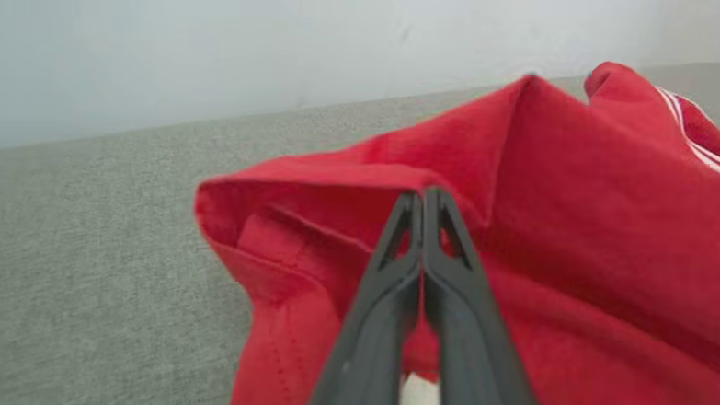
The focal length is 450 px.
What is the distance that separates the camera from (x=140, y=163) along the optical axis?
0.254m

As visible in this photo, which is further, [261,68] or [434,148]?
[261,68]

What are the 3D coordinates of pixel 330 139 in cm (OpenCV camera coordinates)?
(-1.8, -4.0, 27.9)

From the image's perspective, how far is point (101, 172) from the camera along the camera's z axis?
247 mm

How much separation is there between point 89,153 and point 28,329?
0.445 feet

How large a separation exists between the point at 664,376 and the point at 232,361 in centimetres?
14.2

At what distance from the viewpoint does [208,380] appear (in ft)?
0.492

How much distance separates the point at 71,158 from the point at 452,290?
0.264 metres

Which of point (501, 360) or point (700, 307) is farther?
point (700, 307)

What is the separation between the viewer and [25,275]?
184 millimetres

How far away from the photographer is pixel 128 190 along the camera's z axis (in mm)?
231

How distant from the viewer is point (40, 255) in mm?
193

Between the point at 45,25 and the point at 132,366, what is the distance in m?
0.340

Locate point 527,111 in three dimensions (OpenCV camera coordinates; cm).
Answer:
(4.7, -2.6, 12.0)

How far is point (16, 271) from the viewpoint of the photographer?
0.609 ft

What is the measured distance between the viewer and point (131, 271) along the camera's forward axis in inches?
7.31

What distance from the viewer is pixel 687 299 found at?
0.125 metres

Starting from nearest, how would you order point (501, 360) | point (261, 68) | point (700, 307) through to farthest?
point (501, 360) → point (700, 307) → point (261, 68)

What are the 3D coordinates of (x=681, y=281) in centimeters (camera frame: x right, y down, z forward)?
(10.0, 2.5, 12.5)

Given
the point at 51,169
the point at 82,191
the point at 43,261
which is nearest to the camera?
the point at 43,261

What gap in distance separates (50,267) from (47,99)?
28.0 centimetres

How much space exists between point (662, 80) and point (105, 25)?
1.793 feet

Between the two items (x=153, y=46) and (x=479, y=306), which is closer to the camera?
(x=479, y=306)
